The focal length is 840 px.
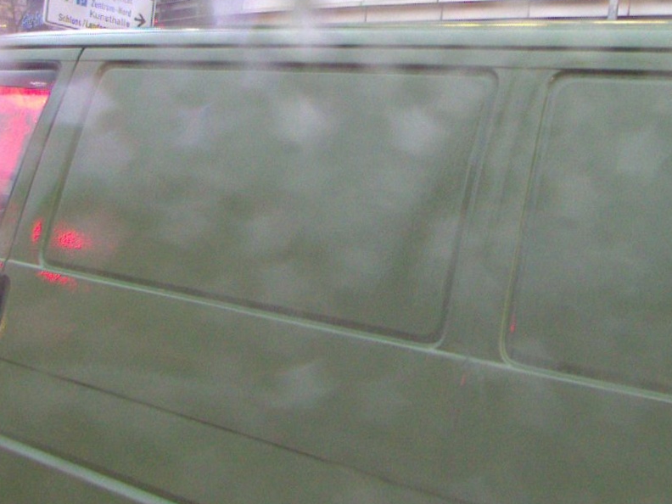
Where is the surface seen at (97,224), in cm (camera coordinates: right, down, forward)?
(-57, -7, 205)

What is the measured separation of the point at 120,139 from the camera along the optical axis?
2.09m

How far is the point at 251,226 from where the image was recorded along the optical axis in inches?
64.1

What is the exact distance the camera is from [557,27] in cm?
158

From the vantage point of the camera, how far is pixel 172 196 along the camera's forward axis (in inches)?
75.2

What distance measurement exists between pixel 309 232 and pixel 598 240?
1.90 feet

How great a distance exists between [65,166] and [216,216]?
0.60 meters

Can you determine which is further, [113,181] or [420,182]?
[113,181]

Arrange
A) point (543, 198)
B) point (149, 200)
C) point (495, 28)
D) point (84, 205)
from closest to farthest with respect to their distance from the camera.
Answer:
point (543, 198)
point (495, 28)
point (149, 200)
point (84, 205)

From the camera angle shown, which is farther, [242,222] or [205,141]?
[205,141]

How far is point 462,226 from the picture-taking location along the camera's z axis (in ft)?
4.56

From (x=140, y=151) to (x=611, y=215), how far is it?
3.86 ft

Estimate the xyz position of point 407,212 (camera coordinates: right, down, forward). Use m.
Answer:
(0.13, -0.07, 1.47)

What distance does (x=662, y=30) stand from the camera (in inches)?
57.2

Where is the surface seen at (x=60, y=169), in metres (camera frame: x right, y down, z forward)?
(-0.68, -0.20, 2.13)

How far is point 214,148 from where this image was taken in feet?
6.03

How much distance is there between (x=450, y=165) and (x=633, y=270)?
0.42 meters

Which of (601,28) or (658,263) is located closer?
(658,263)

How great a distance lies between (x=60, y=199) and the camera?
6.94 ft

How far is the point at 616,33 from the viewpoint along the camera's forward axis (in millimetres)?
1503

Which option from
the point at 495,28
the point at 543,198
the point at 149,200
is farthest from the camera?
the point at 149,200

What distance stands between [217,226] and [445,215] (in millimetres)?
508

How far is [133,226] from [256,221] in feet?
1.22
